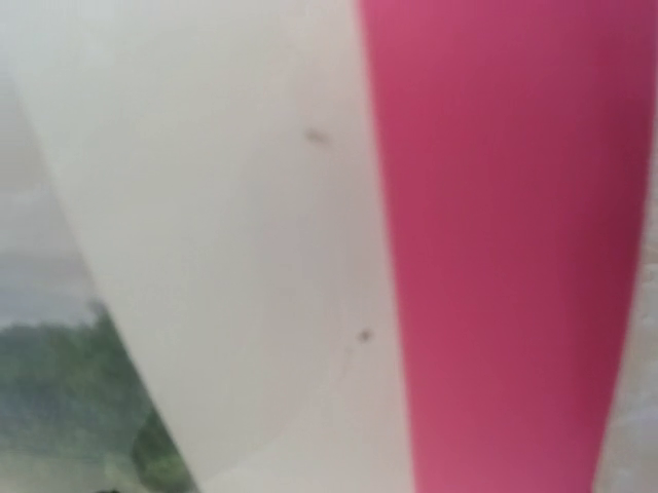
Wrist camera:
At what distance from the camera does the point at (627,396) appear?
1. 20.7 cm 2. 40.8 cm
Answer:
1
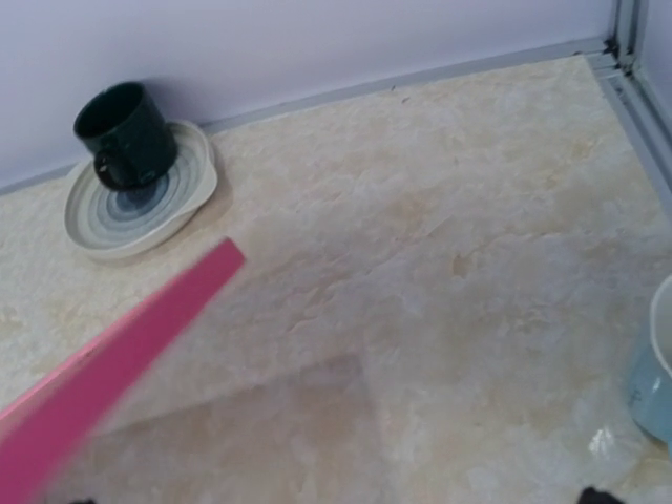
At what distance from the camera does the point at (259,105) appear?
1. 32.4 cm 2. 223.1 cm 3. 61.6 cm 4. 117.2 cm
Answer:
3
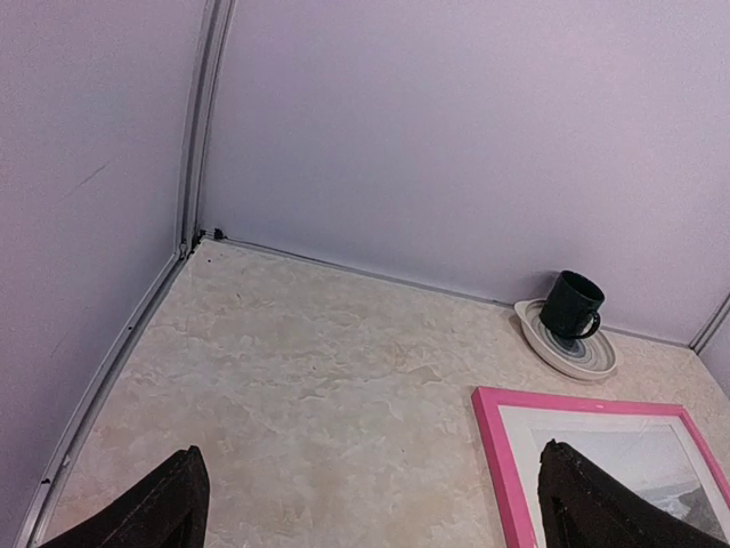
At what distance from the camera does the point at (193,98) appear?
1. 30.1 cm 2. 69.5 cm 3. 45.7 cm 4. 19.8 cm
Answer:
3
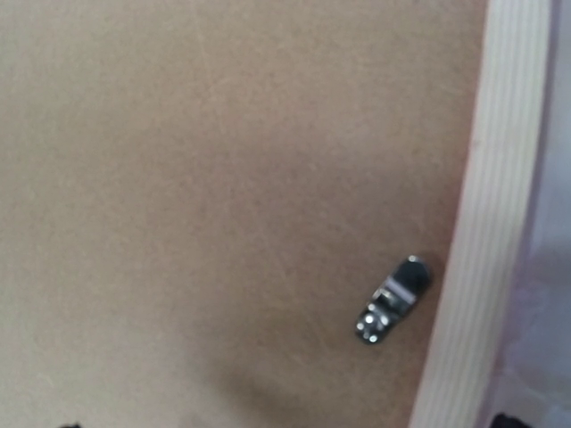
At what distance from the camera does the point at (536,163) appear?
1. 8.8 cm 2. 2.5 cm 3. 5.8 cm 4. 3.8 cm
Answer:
1
